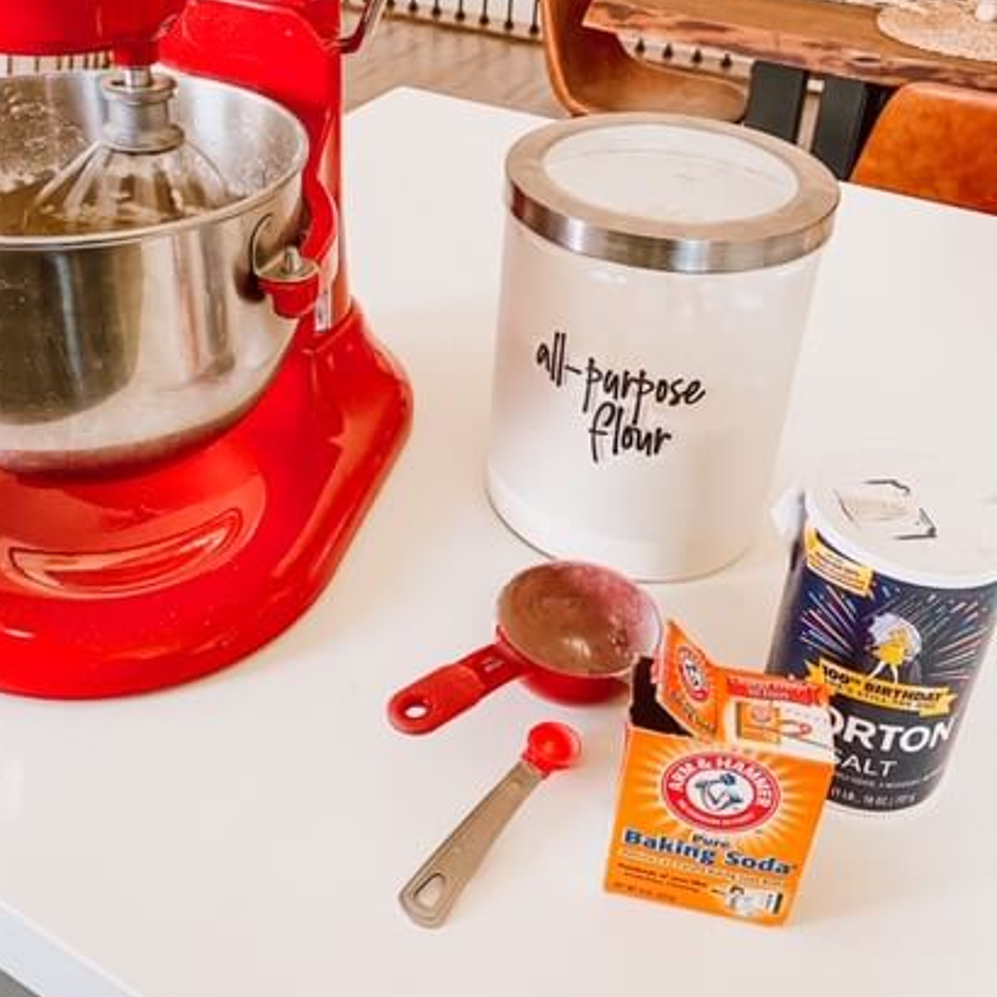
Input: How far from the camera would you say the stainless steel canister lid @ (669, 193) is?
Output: Approx. 87.3 cm.
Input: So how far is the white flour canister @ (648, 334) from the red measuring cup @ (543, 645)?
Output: Approx. 15.5 cm.
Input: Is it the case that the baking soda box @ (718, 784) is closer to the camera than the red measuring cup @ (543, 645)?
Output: Yes.
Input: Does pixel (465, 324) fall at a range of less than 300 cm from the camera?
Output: Yes.
